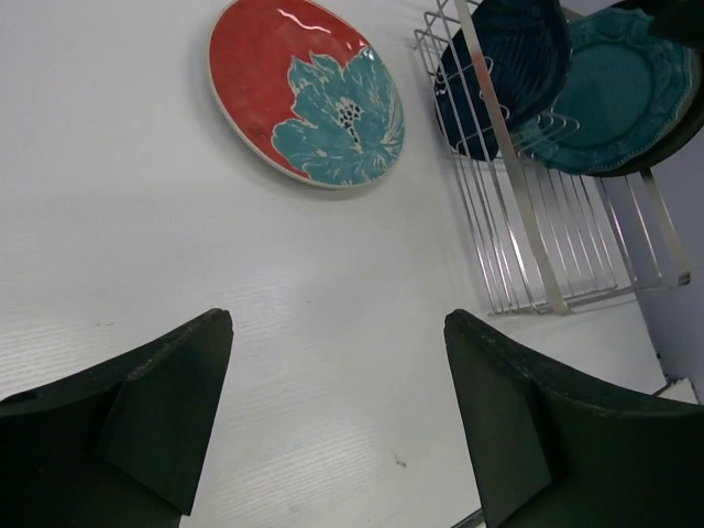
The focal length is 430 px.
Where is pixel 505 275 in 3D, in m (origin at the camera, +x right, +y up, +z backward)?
(0.183, -0.007, -0.524)

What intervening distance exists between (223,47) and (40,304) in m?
0.25

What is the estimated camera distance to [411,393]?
405 mm

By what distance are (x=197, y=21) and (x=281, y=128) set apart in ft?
0.41

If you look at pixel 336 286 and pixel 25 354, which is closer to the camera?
pixel 25 354

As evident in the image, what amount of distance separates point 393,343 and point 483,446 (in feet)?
0.98

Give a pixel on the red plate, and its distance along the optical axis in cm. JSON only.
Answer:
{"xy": [308, 94], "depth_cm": 42.3}

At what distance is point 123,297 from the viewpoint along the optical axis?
29.8cm

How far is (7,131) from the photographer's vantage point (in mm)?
288

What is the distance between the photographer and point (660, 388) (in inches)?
25.70

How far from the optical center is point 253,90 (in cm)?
38.6

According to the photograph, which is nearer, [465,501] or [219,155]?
[219,155]

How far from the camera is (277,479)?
0.32 metres

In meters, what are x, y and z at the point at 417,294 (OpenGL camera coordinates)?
(0.064, -0.025, -0.442)

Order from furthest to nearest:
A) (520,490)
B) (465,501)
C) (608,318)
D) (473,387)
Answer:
(608,318) > (465,501) > (473,387) > (520,490)

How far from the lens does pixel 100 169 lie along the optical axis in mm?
313

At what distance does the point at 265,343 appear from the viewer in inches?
13.52

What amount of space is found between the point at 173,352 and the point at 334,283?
0.29 metres
